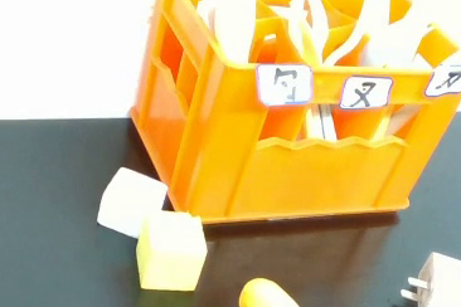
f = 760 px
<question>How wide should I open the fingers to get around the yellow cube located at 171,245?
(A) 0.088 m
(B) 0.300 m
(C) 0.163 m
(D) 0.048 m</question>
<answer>(D) 0.048 m</answer>
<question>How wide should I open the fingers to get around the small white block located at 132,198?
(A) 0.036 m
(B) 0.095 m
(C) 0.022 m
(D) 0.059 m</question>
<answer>(A) 0.036 m</answer>
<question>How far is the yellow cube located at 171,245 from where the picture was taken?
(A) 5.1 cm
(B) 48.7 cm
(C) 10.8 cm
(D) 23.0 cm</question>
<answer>(B) 48.7 cm</answer>
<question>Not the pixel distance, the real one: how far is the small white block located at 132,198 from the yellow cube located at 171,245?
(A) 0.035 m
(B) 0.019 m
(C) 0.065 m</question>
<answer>(C) 0.065 m</answer>
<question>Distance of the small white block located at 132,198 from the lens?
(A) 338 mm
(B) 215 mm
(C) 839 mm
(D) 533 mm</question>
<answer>(D) 533 mm</answer>
